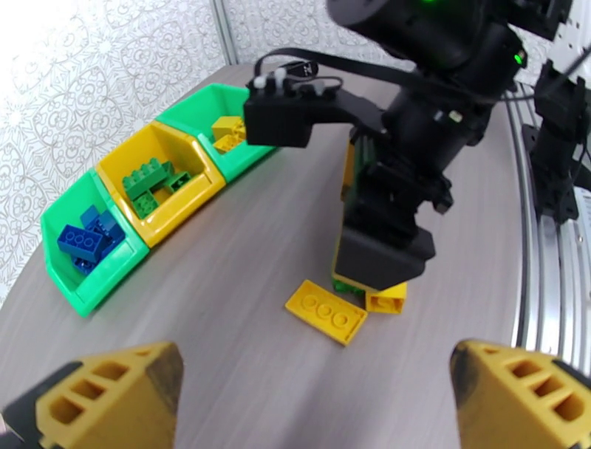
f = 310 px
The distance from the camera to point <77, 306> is 25.0 cm.
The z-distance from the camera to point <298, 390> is 21.6 cm.
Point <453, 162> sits 36.2 cm from the camera.
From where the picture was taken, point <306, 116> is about 18.1 cm away.
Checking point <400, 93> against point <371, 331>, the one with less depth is point <400, 93>.
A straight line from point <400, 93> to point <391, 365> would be 20.1 cm long.
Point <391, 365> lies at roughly 21.8 cm from the camera.
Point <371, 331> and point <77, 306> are 30.9 cm apart.
